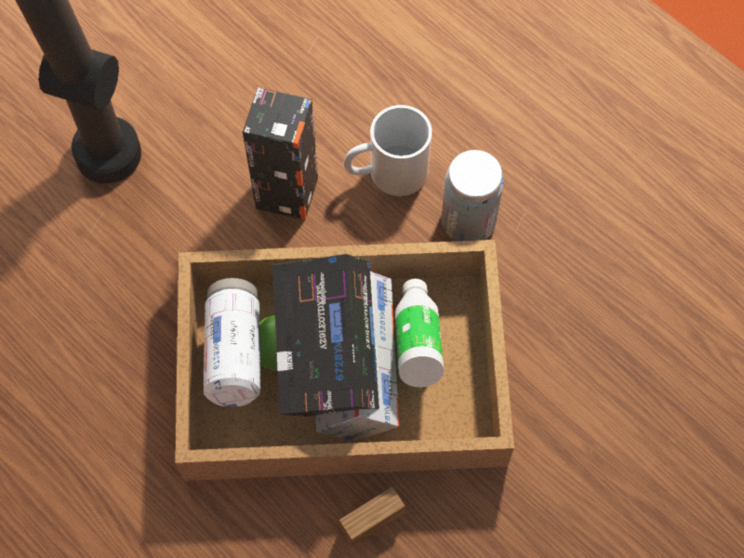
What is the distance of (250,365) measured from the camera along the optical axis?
1.487m

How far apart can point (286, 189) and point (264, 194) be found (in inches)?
1.66

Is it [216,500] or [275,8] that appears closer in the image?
[216,500]

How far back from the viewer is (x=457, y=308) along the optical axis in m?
1.632

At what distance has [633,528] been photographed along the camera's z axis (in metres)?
1.523

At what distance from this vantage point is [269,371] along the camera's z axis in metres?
1.598

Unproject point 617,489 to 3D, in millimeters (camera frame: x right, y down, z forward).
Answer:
(287, 246, 1542)

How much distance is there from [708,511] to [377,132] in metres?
0.607

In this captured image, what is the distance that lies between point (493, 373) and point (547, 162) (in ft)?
1.078

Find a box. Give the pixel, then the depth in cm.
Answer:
[325,336], 147.1 cm

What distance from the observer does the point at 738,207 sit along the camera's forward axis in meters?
1.692

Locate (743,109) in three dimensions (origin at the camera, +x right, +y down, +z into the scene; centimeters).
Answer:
(49.3, -22.5, 175.2)

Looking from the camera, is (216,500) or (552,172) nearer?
(216,500)

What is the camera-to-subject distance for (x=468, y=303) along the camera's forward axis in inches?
64.35

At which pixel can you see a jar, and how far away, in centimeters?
[471, 196], 155.6 centimeters

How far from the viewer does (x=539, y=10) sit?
181.6 cm

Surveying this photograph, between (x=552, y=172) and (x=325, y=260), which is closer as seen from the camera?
(x=325, y=260)

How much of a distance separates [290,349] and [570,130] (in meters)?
0.513

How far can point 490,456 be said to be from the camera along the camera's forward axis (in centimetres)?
150.9
